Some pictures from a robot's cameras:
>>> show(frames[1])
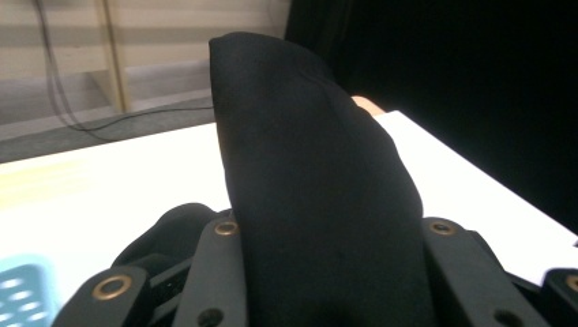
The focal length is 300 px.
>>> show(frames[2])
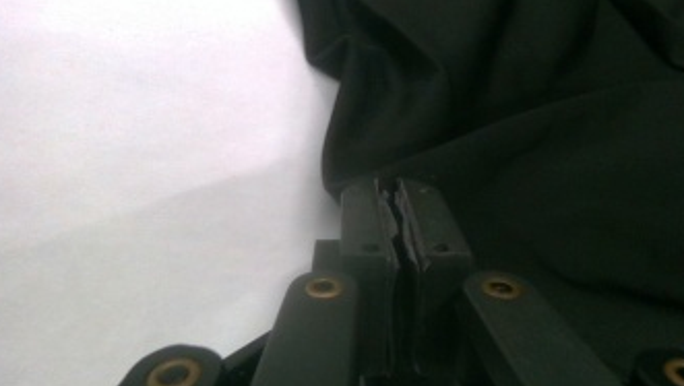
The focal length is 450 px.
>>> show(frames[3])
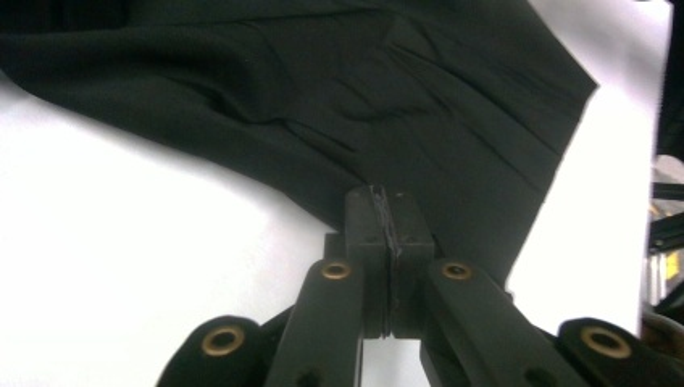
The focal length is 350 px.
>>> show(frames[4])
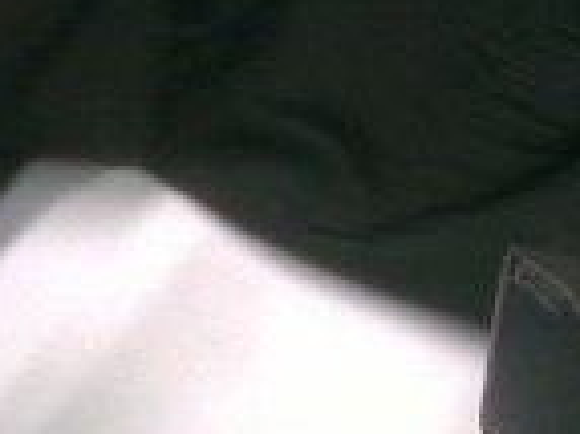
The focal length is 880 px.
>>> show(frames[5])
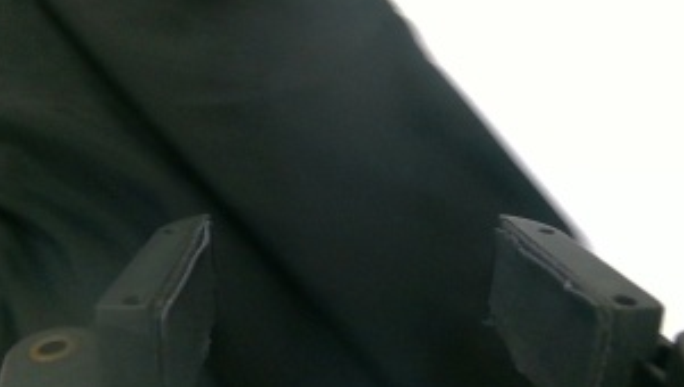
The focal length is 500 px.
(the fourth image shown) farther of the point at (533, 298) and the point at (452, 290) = The point at (452, 290).
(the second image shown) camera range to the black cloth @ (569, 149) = 17.9 centimeters.
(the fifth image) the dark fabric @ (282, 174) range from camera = 16.2 centimeters.
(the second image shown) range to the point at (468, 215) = 15.0 centimeters.
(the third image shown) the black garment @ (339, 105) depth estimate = 16.1 centimeters.
